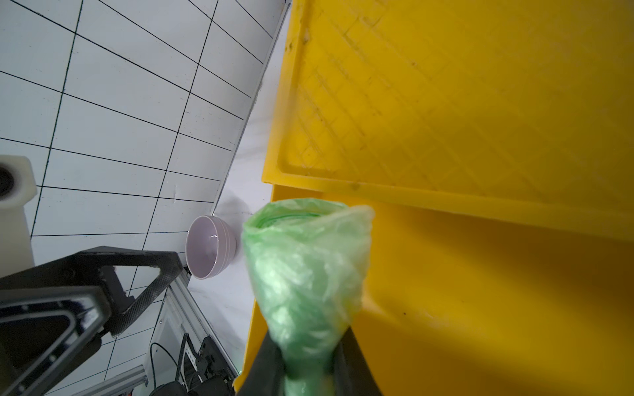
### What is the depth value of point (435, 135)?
8 centimeters

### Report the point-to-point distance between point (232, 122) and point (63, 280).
46 centimeters

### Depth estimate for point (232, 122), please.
55 centimeters

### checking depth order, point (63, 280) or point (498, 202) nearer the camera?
point (498, 202)

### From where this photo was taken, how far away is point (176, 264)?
16 centimeters

